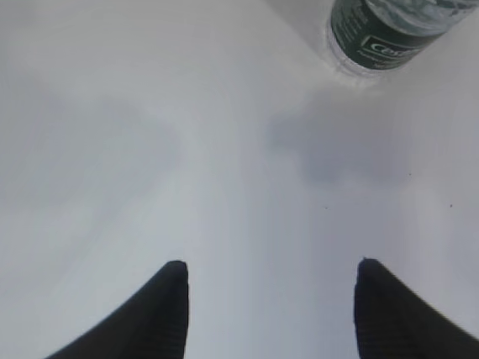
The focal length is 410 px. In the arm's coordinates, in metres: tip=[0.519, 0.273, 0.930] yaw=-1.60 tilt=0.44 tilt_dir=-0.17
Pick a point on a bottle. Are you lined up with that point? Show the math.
Bottle: at (376, 29)
Going straight down, the gripper lands at: (253, 243)
Error right in the picture ~ 0.057 m
Error up in the picture ~ 0.112 m
Picture right, in the arm's axes = (cos(yaw), sin(yaw)) = (cos(-1.60), sin(-1.60)) = (-0.029, -1.000)
Picture up, in the arm's axes = (-sin(yaw), cos(yaw)) = (1.000, -0.029)
Move = error right * picture right + error up * picture up = 0.057 * (-0.029, -1.000) + 0.112 * (1.000, -0.029) = (0.110, -0.060) m
New position = tip + move = (0.519, 0.273) + (0.110, -0.060) = (0.629, 0.213) m
Length of the move = sqrt(0.110**2 + (-0.060)**2) = 0.125 m
Lined up (within 0.02 m)? 0.125 >= 0.02, so no
